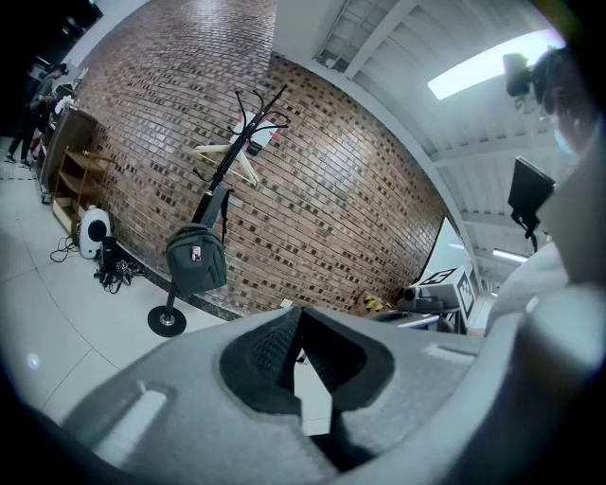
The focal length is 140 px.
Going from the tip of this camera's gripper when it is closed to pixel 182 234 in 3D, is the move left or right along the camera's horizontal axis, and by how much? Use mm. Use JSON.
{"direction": "left", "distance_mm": 578}

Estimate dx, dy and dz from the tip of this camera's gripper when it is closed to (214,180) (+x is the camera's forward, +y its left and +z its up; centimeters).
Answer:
(56.5, 49.1, 38.2)

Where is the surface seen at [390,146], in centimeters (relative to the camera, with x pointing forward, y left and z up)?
(122.6, -93.6, 101.0)

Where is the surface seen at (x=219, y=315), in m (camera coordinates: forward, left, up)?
(1.104, 0.762, -0.686)

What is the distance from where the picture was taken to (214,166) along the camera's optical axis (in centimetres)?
91.6

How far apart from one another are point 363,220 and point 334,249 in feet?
1.287

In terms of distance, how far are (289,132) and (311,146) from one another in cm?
21.3

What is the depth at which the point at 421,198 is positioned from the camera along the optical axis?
144.9 cm

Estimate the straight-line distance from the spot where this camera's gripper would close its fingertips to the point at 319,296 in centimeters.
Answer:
130.6

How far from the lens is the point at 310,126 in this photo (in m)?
1.018

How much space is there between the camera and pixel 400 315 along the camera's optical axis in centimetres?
16.1

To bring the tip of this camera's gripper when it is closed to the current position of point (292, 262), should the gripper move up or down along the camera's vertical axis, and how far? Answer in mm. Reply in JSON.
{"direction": "down", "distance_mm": 134}

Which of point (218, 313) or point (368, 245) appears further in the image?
point (368, 245)

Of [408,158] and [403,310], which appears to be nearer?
[403,310]

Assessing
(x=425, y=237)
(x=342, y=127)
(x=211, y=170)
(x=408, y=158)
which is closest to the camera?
(x=211, y=170)

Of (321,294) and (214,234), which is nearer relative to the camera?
(214,234)

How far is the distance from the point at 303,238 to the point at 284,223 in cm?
20.0

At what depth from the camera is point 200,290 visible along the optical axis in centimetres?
71.8

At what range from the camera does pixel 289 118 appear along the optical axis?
968 millimetres

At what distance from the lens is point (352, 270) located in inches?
53.05

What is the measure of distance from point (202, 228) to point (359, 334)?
756 millimetres

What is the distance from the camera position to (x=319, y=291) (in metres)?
1.301

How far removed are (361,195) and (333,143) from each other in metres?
0.527

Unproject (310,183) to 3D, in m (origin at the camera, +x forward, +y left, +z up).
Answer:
(1.107, -0.057, 0.464)

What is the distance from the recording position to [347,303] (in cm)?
140.9

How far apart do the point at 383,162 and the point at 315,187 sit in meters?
0.798

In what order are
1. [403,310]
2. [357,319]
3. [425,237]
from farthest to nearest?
[425,237], [403,310], [357,319]
